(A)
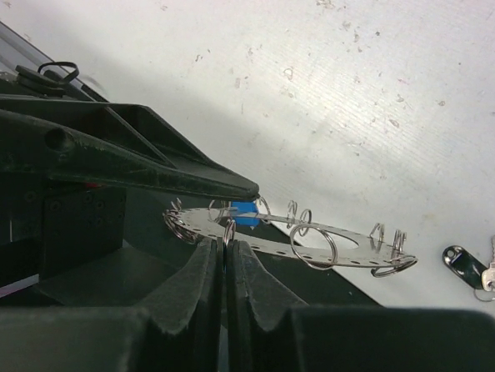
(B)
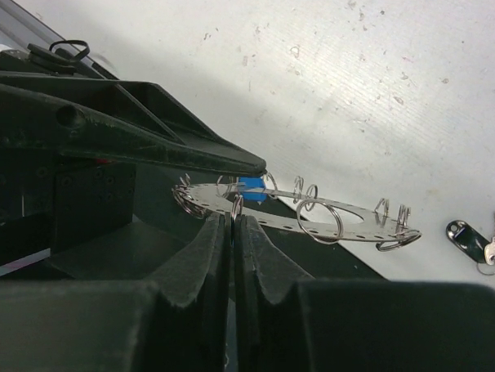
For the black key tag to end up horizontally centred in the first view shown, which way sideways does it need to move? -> left
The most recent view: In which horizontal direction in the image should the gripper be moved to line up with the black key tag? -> right
